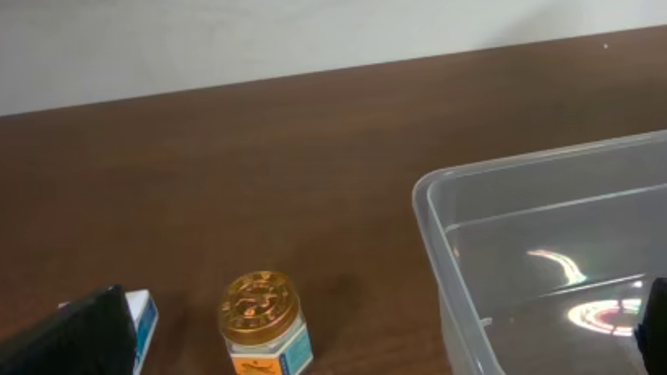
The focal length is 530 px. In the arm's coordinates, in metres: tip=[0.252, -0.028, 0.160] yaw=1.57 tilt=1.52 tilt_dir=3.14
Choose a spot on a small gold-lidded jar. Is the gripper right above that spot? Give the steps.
Small gold-lidded jar: at (263, 327)
Spot straight below the gripper: below the picture
Error right in the picture ≈ -0.067 m
Error up in the picture ≈ 0.102 m
Picture right, in the arm's axes = (cos(yaw), sin(yaw)) = (cos(1.57), sin(1.57)) = (0.001, 1.000)
Picture up, in the arm's axes = (-sin(yaw), cos(yaw)) = (-1.000, 0.001)
Move = error right × picture right + error up × picture up = -0.067 × (0.001, 1.000) + 0.102 × (-1.000, 0.001) = (-0.102, -0.067) m
Target = tip + move = (0.252, -0.028) + (-0.102, -0.067) = (0.150, -0.095) m
Distance to move = √((-0.102)² + (-0.067)²) = 0.122 m
Lined up (within 0.02 m)? 0.122 ≥ 0.02, so no
